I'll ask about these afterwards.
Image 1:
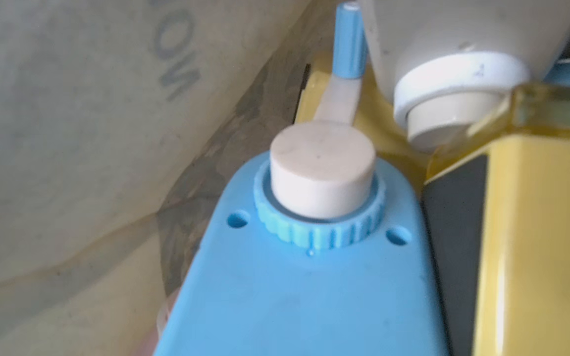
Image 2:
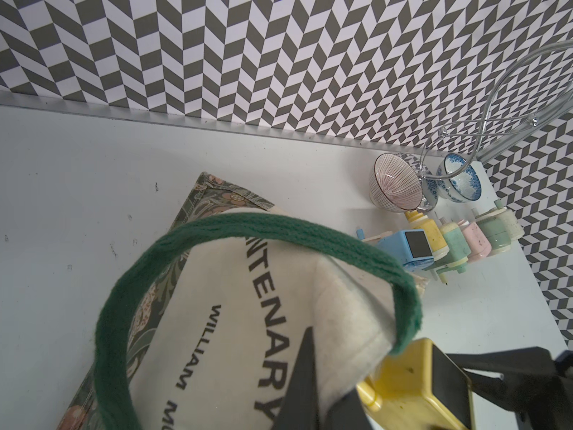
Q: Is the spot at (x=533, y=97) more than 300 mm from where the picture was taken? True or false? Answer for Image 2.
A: True.
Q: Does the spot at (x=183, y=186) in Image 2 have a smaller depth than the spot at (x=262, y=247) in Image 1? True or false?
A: False.
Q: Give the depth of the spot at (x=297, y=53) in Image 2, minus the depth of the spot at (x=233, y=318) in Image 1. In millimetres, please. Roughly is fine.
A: 310
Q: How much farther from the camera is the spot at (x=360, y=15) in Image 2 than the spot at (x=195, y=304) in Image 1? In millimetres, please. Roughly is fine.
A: 283
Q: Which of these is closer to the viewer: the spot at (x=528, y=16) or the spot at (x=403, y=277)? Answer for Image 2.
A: spot at (x=403, y=277)
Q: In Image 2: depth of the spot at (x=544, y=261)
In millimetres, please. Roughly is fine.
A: 723
